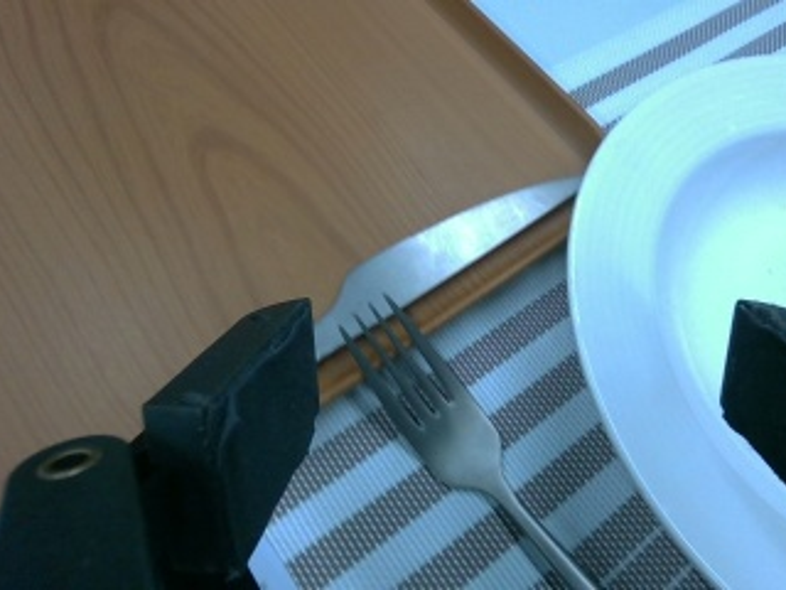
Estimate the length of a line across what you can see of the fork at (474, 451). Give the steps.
Real size ~ 2.2 cm
Edges: (438, 479), (497, 435)
Size in pixels = sqrt((497 - 438)**2 + (479 - 435)**2) = 74 px
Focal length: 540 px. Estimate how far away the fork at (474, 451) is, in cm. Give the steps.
Depth = focal length * real size / size in pixels = 540 * 2.2 / 74 = 16.1 cm
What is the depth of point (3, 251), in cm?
17.5
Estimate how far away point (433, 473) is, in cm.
16.1
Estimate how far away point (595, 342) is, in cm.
14.5
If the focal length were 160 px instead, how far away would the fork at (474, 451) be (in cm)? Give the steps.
Depth = focal length * real size / size in pixels = 160 * 2.2 / 74 = 4.8 cm
